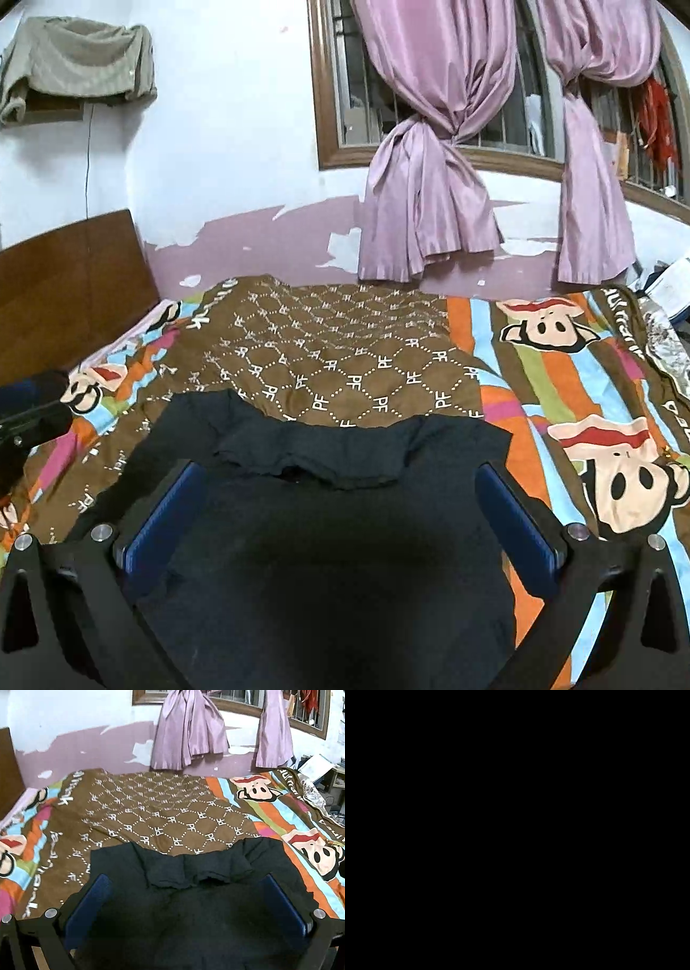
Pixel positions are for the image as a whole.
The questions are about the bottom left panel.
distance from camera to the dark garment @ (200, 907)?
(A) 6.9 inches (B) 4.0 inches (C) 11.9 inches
(C) 11.9 inches

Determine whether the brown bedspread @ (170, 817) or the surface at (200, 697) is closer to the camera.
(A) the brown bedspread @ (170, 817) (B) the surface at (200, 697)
(A) the brown bedspread @ (170, 817)

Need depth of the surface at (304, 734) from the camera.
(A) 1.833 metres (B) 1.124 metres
(B) 1.124 metres

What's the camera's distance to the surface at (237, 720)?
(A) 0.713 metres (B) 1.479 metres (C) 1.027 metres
(C) 1.027 metres

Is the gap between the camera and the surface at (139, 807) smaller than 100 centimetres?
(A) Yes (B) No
(A) Yes

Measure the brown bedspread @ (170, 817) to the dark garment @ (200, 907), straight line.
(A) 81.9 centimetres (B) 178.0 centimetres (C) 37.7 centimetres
(C) 37.7 centimetres

